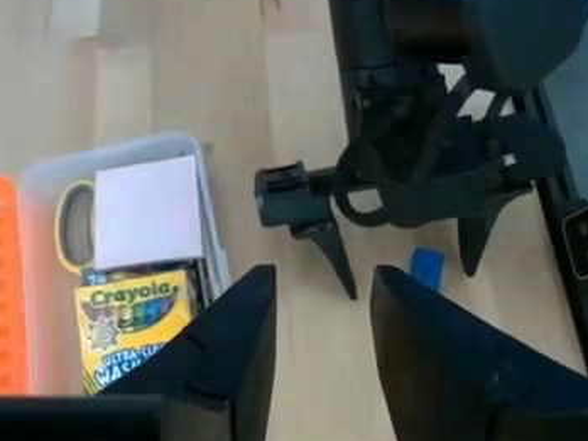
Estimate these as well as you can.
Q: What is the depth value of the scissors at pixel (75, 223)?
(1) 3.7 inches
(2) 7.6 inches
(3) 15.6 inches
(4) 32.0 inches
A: (3)
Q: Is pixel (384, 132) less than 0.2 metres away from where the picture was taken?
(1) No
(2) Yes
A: (1)
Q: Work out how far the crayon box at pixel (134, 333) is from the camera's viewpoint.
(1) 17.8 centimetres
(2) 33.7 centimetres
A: (2)
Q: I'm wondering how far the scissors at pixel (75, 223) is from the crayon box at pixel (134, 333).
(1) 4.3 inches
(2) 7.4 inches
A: (1)
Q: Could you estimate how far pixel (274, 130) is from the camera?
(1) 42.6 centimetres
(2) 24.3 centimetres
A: (1)
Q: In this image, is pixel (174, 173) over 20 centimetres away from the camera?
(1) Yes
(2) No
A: (1)
